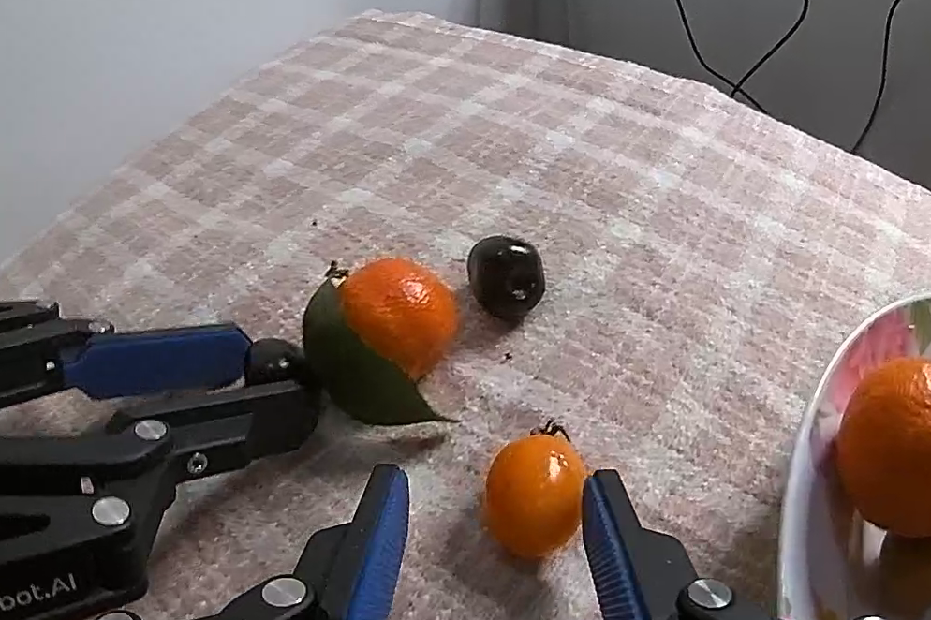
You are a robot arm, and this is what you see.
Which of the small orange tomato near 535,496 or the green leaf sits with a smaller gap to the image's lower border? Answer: The small orange tomato
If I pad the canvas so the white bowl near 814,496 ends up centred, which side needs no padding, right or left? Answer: Left
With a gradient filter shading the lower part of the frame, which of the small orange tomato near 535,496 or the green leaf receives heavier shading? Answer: The small orange tomato
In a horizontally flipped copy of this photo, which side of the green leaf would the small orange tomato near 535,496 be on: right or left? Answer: Left
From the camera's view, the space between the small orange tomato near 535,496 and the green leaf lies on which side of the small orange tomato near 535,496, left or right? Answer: Left
